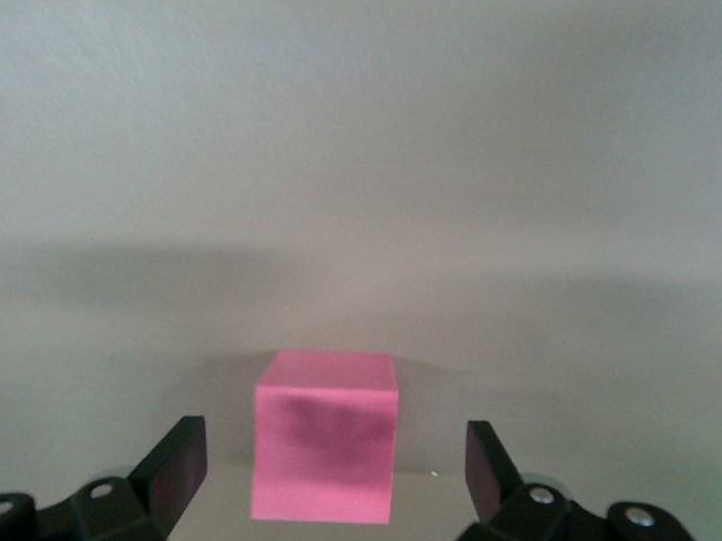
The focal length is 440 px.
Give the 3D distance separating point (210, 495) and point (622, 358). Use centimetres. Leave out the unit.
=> 25.0
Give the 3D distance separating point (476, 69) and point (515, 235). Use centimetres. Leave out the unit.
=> 8.3
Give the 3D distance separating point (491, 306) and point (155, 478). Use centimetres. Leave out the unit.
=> 17.4
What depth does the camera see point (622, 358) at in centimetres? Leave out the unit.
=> 24.1
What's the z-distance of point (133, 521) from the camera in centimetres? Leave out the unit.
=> 8.7
